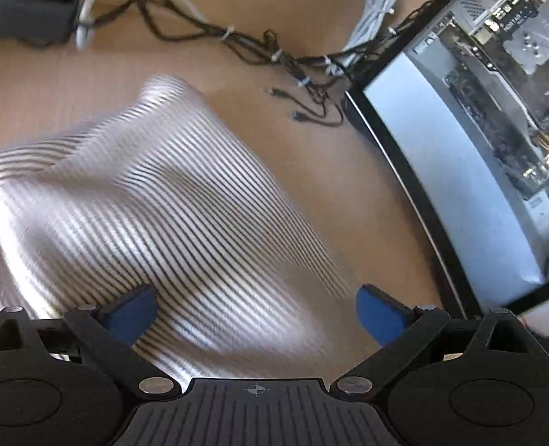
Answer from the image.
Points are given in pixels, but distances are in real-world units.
need distance point (480, 271) to point (191, 69)
Answer in a sentence.
The vector from point (480, 271) to point (191, 69) has a length of 35.9 cm.
How far away from the viewer does point (537, 277) sit? Answer in a sentence.
From the lens, point (537, 277) is about 25.9 cm away.
Tell me how far into the scene point (191, 69) sits, measured from the camera. Answer in a sentence.
The estimated depth of point (191, 69) from the camera is 29.5 cm.
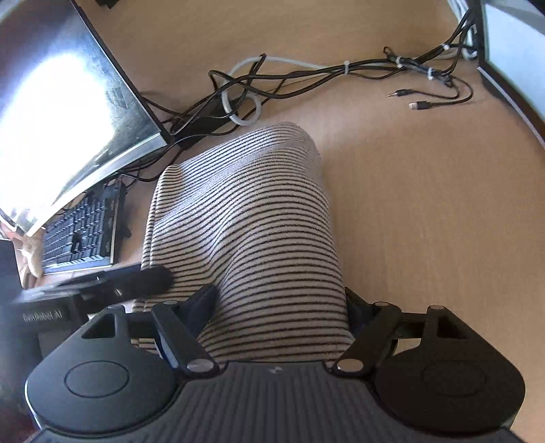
need distance the keyboard at (78, 234) to point (166, 334)
Answer in a sentence.
The vector from the keyboard at (78, 234) to point (166, 334) has a length of 42.6 cm.
How far away from the viewer does the keyboard at (78, 234) sit? Answer in a sentence.
From the lens, the keyboard at (78, 234) is about 35.5 cm away.
Tell me how far into the scene point (201, 245) sits, measured from the camera. Answer in a sentence.
The estimated depth of point (201, 245) from the camera is 14.2 cm.
